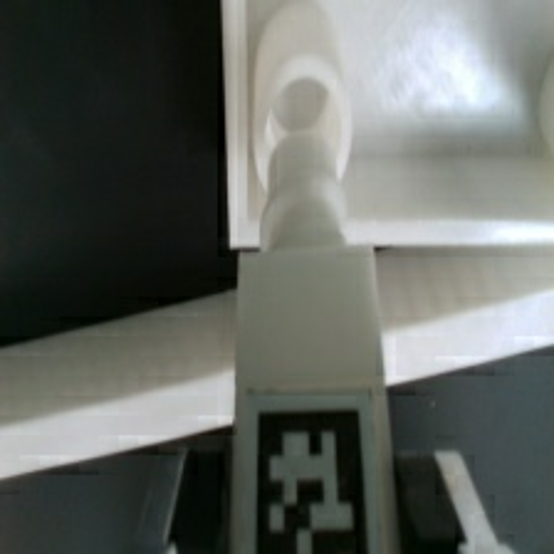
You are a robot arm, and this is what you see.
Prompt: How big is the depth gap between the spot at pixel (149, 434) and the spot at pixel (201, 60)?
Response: 0.034 m

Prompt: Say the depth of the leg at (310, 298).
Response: 0.078 m

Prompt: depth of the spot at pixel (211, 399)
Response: 0.177 m

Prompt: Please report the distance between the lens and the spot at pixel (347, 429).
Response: 0.071 m

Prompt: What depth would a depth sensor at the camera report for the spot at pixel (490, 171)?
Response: 0.163 m

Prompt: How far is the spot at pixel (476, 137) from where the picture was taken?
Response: 0.164 m

